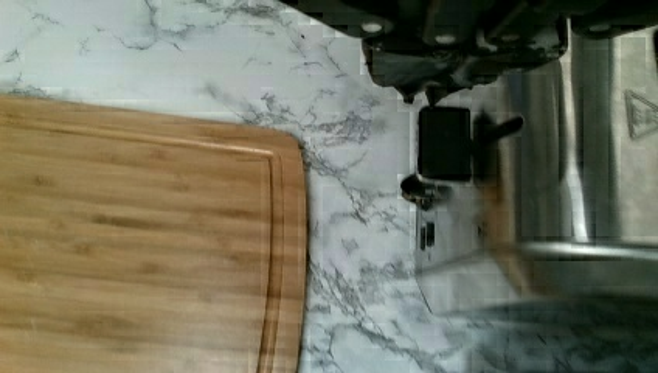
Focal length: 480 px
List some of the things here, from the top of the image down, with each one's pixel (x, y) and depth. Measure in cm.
- stainless steel toaster: [568, 207], 19.4 cm
- wooden cutting board: [131, 241], 33.3 cm

